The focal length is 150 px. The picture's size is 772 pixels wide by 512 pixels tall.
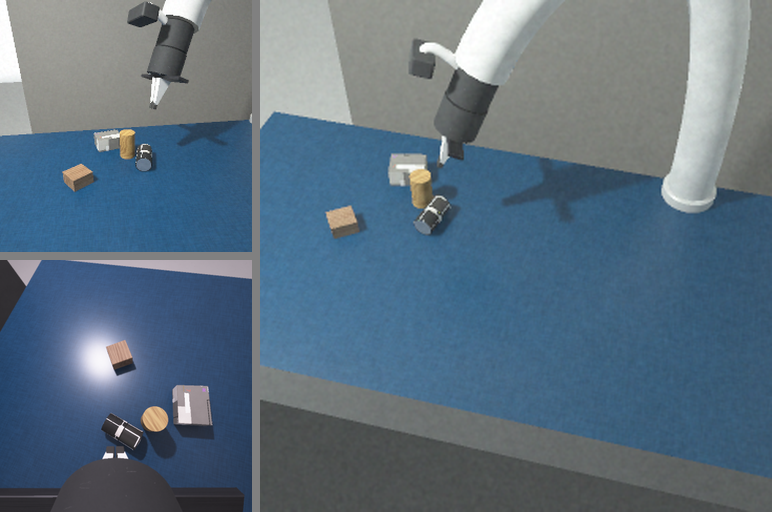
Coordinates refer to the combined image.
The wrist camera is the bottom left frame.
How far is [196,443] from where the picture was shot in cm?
25.2

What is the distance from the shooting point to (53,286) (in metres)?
0.368

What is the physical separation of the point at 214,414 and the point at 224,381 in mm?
64

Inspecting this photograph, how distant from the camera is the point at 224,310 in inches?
12.75

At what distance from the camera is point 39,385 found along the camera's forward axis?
29.0 centimetres

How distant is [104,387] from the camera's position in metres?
0.285

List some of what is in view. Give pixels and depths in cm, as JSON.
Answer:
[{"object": "cylinder", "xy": [154, 419], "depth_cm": 20.9}, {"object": "box", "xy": [191, 405], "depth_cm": 23.9}, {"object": "battery", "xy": [122, 431], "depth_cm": 22.9}, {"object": "block", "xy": [119, 354], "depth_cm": 27.6}]

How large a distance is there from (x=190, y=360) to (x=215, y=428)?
124 mm

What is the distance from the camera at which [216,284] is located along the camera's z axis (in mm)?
343

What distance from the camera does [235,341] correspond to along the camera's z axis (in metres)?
0.302

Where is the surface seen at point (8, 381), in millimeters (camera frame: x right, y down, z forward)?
(-253, -10, 296)

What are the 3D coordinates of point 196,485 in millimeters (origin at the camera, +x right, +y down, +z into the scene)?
(103, 151, 235)

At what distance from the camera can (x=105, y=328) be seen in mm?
324
